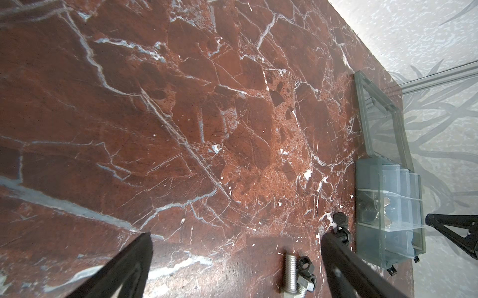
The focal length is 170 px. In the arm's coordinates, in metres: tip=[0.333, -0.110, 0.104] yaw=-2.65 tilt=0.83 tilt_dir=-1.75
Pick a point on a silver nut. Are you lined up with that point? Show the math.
Silver nut: at (304, 281)
Where the gripper would land if it went straight down: (188, 213)
Gap right in the image ~ 0.156 m
Gap up in the image ~ -0.100 m
Image right, in the arm's axes = (cos(yaw), sin(yaw)) = (cos(-2.65), sin(-2.65)) = (-0.882, -0.472)
Image up, in the arm's axes = (-sin(yaw), cos(yaw)) = (0.472, -0.882)
Move = gap right * image right + gap up * image up = 0.156 * (-0.882, -0.472) + (-0.100) * (0.472, -0.882) = (-0.185, 0.015) m
Goal = tip + move = (0.333, -0.110) + (-0.185, 0.015) = (0.148, -0.095) m
Distance to move = sqrt((-0.185)**2 + 0.015**2) = 0.186 m
Lined up (within 0.02 m)? 0.186 >= 0.02, so no
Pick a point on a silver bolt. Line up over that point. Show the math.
Silver bolt: at (291, 260)
Where the gripper would land if it went straight down: (188, 213)
Gap right in the image ~ 0.141 m
Gap up in the image ~ -0.073 m
Image right, in the arm's axes = (cos(yaw), sin(yaw)) = (cos(-2.65), sin(-2.65)) = (-0.882, -0.472)
Image up, in the arm's axes = (-sin(yaw), cos(yaw)) = (0.472, -0.882)
Move = gap right * image right + gap up * image up = 0.141 * (-0.882, -0.472) + (-0.073) * (0.472, -0.882) = (-0.159, -0.002) m
Goal = tip + move = (0.333, -0.110) + (-0.159, -0.002) = (0.174, -0.112) m
Distance to move = sqrt((-0.159)**2 + (-0.002)**2) = 0.159 m
Lined up already (within 0.02 m)? 0.159 >= 0.02, so no
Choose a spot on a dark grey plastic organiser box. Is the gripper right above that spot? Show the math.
Dark grey plastic organiser box: at (390, 222)
Where the gripper would land if it went straight down: (188, 213)
Gap right in the image ~ 0.410 m
Gap up in the image ~ -0.058 m
Image right, in the arm's axes = (cos(yaw), sin(yaw)) = (cos(-2.65), sin(-2.65)) = (-0.882, -0.472)
Image up, in the arm's axes = (-sin(yaw), cos(yaw)) = (0.472, -0.882)
Move = gap right * image right + gap up * image up = 0.410 * (-0.882, -0.472) + (-0.058) * (0.472, -0.882) = (-0.389, -0.142) m
Goal = tip + move = (0.333, -0.110) + (-0.389, -0.142) = (-0.056, -0.252) m
Distance to move = sqrt((-0.389)**2 + (-0.142)**2) = 0.414 m
Lined up (within 0.02 m)? 0.414 >= 0.02, so no
